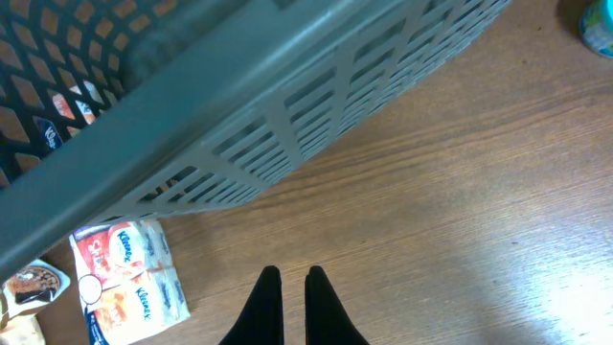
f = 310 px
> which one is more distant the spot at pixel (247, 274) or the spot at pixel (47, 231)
spot at pixel (247, 274)
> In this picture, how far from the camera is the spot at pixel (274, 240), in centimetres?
33.3
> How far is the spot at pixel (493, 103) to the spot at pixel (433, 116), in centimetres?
6.7
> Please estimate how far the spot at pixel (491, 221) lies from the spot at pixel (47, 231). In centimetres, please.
35.0
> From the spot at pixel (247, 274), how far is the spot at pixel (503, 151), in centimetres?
30.0
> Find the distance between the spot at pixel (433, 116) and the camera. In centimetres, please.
34.1
